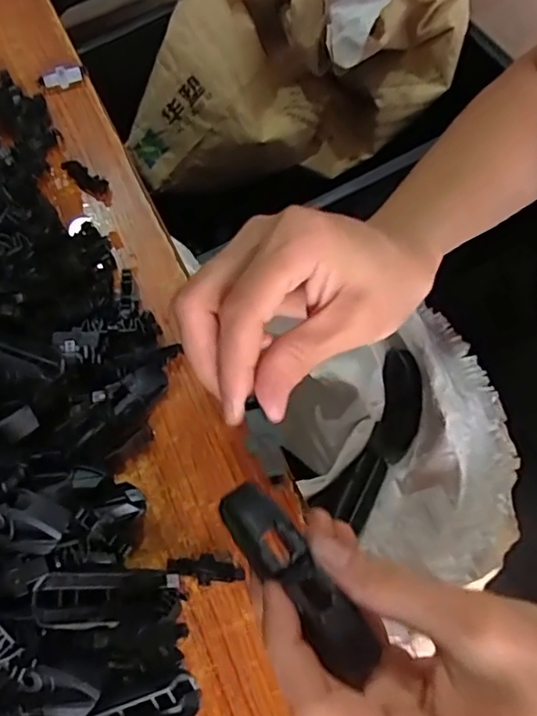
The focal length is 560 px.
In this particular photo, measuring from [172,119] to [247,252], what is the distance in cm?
62.7

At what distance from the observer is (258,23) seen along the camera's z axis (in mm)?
841

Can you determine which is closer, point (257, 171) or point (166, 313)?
point (166, 313)

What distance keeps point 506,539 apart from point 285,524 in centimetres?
18.7

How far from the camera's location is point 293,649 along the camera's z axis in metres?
0.19

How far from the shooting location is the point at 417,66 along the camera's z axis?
2.659 feet

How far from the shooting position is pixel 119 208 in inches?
13.15

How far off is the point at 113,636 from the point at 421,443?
0.26m

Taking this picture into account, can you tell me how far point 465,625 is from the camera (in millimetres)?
192

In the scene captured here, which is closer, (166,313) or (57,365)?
(57,365)

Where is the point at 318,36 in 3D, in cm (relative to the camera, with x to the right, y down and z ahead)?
(5.1, -40.3, 73.0)

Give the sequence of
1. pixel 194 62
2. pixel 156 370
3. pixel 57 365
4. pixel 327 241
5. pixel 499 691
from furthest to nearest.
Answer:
pixel 194 62 > pixel 156 370 > pixel 57 365 > pixel 327 241 > pixel 499 691

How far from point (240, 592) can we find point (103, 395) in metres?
0.11

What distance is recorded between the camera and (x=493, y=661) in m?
0.19

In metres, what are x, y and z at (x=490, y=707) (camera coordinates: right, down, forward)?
(0.060, 0.101, 0.179)

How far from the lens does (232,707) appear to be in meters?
0.25

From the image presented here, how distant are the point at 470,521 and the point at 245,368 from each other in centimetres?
22.5

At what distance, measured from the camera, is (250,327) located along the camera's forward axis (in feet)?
0.69

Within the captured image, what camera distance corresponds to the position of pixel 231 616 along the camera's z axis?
260mm

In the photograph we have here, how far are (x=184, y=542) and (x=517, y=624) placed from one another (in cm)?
13.8

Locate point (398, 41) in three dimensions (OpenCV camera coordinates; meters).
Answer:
(0.164, -0.439, 0.832)

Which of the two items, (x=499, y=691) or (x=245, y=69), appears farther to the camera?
(x=245, y=69)

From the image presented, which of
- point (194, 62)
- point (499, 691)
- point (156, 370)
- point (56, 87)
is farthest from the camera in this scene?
point (194, 62)
